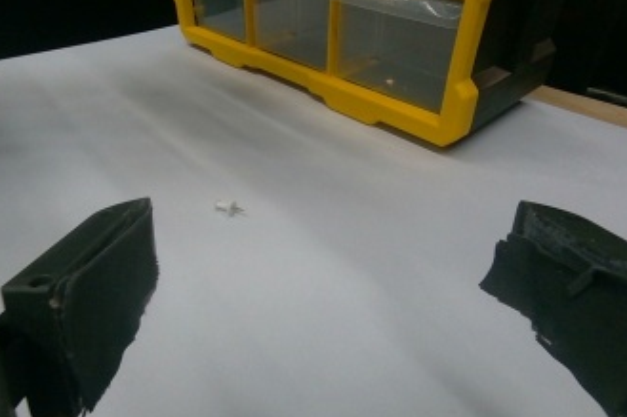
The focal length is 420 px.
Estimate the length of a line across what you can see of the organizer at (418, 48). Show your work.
True size ≈ 33.5 cm
Opposite edges: (218, 58), (551, 58)
Size in the image = 551 - 218 = 333 px
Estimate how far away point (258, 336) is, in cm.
19.3
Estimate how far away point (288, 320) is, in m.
0.20
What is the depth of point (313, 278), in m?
0.22
